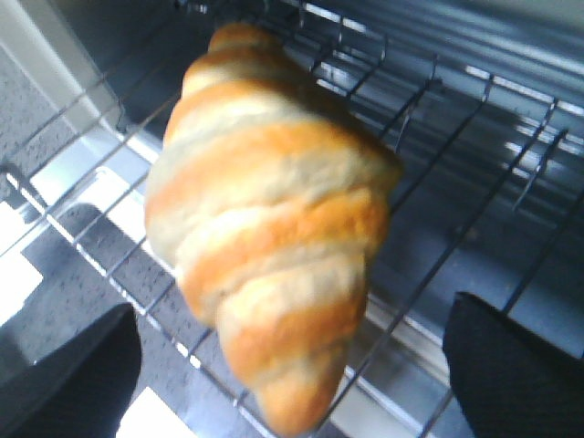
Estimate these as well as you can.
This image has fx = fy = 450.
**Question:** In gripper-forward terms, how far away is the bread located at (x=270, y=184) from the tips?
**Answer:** 2.1 centimeters

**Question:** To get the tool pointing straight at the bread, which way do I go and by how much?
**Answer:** 0.7 centimeters left / 3.4 centimeters up

